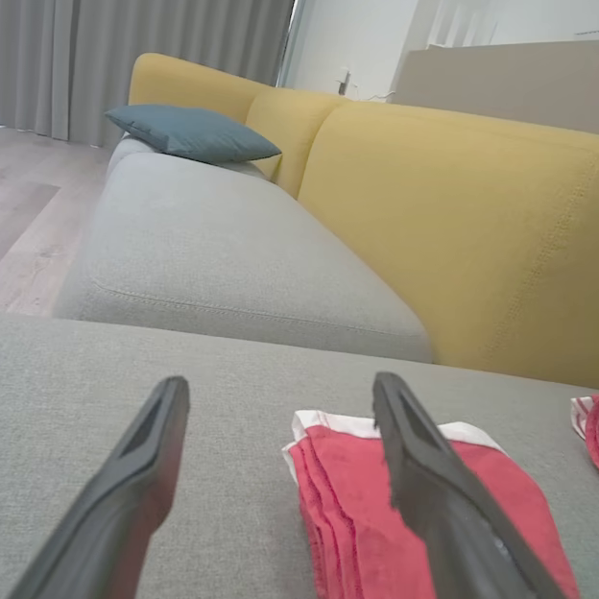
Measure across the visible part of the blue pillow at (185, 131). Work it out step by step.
Physical size ≈ 66.2 cm
Edges: (107, 113), (280, 153)
Apparent size = √((280 − 107)² + (153 − 113)²) = 178 px
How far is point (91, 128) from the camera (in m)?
3.363
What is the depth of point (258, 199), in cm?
119.9
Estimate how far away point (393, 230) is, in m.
0.997
